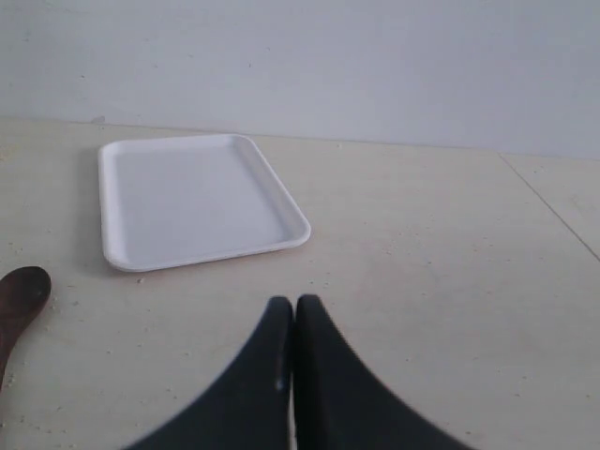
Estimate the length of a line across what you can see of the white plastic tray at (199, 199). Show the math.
Real span ~ 19.8 cm
Edge pixels: (101, 208), (289, 196)
Span in pixels = sqrt((289 - 101)**2 + (208 - 196)**2) = 188 px
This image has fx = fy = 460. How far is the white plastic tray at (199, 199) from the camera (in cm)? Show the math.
Depth = focal length * real span / span in pixels = 460 * 19.8 / 188 = 48.4 cm
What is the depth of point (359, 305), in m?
0.398
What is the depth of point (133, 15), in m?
0.583
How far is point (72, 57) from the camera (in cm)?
60.7
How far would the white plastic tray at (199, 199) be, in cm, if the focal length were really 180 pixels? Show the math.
Depth = focal length * real span / span in pixels = 180 * 19.8 / 188 = 19.0 cm
